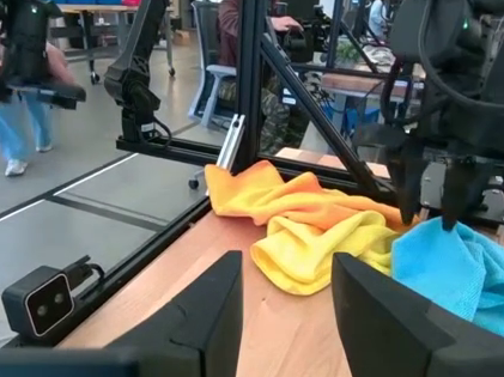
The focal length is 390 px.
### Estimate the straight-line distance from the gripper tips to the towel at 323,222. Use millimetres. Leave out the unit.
362

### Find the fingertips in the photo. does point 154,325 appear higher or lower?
lower

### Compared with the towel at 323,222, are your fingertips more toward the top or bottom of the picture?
bottom

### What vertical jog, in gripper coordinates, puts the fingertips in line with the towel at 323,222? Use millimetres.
down 123

